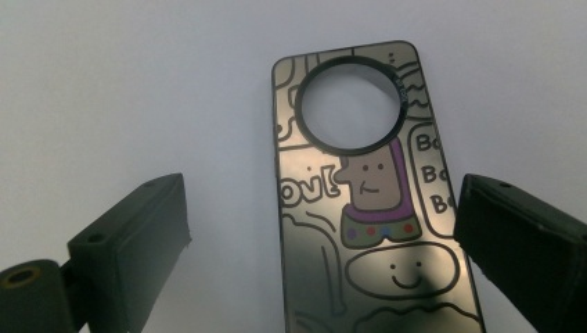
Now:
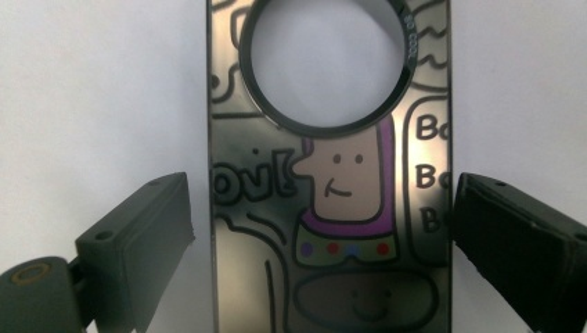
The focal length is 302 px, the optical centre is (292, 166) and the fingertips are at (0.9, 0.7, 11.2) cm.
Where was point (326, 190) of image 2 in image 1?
[360, 189]
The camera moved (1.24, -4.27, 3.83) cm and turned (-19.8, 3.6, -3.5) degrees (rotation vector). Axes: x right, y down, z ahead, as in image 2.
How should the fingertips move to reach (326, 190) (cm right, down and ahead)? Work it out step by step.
In image 1: (360, 189)
Lens distortion: small
With the camera's turn undone = (360, 189) rotated by (19.8, -3.6, 3.5) degrees = (344, 87)
Disparity in y = 87 - 190 = -103 px
Pixels from centre = 87 - 166 = -79 px
Depth = (focal length * move down - pixels from centre * move ahead) / disparity = (302 * (-4.27) - (-79) * 3.83) / (-103) = (-1289.54 - (-302.57)) / (-103) = -986.97 / (-103) = 9.6 cm
Right of the camera = (x - centre x) * depth / focal length = (326 - 292) * 9.6 / 302 = 1.1 cm
Down from the camera = (y - centre y) * depth / focal length = (190 - 166) * 9.6 / 302 = 0.8 cm
From the fingertips = (right, down, depth) - fingertips = (1.1, 0.8, 9.6) - (0.9, 0.7, 11.2) = (0.2, 0.1, -1.6) cm
Between the fingers? yes
